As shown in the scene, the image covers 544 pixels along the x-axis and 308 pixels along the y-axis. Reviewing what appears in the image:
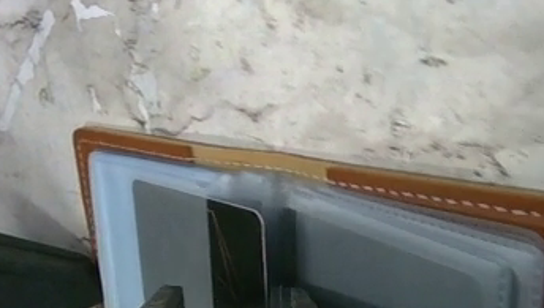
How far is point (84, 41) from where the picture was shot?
0.665ft

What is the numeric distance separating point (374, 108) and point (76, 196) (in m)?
0.123

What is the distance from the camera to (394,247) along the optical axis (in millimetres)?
128

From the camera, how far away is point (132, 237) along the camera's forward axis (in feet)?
0.600

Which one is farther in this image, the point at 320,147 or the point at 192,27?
the point at 192,27

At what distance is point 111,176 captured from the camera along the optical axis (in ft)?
0.621

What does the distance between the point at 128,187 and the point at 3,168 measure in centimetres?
9.7

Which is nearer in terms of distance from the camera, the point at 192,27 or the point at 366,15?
the point at 366,15

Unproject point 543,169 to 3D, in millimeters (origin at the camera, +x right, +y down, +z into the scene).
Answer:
(45, 3, 115)

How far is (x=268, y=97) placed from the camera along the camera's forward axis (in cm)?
15.6

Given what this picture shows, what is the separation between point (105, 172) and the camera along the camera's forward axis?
0.631 feet

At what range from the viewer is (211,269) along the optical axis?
0.515 feet

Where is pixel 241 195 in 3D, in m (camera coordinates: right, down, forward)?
(-0.007, 0.010, 0.155)

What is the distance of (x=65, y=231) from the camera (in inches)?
9.23

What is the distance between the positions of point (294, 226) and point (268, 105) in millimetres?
29

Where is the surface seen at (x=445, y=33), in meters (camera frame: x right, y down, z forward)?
(0.030, -0.021, 0.123)

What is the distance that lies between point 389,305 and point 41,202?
15.4 centimetres

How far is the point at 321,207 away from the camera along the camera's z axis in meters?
0.140

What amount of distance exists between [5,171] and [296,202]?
15.5cm
